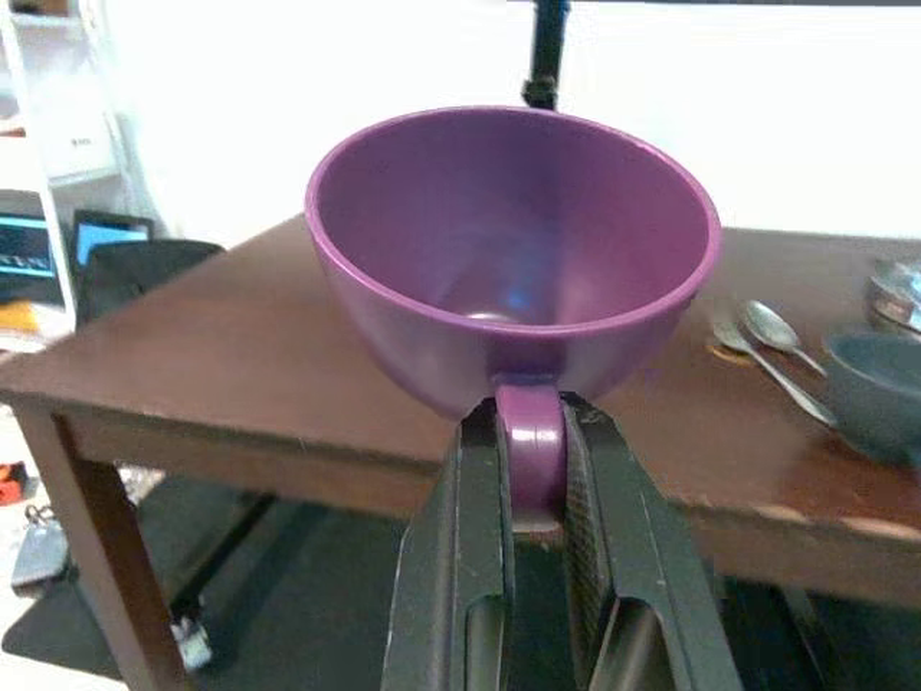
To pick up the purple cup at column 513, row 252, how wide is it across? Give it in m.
0.078m
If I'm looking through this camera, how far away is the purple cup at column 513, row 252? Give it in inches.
7.3in
